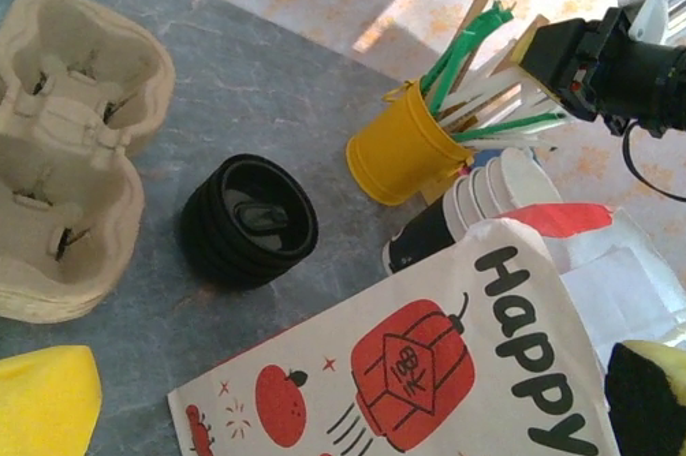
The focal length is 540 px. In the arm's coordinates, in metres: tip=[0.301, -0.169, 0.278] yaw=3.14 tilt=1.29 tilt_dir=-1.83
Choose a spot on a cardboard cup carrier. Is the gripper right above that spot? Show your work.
Cardboard cup carrier: pixel (36, 186)
Going straight down, the gripper lands: below the picture
Gap right in the picture ≈ -0.046 m
Gap up in the picture ≈ 0.165 m
Picture right, in the arm's axes = (cos(yaw), sin(yaw)) = (cos(3.14), sin(3.14)) = (-1.000, 0.002)
Picture up, in the arm's axes = (-sin(yaw), cos(yaw)) = (-0.002, -1.000)
Move = gap right * picture right + gap up * picture up = -0.046 * (-1.000, 0.002) + 0.165 * (-0.002, -1.000) = (0.046, -0.165) m
Goal = tip + move = (0.301, -0.169) + (0.046, -0.165) = (0.347, -0.334) m
Length of the move = sqrt(0.046^2 + (-0.165)^2) = 0.171 m
Lined up (within 0.02 m)? 0.171 >= 0.02, so no
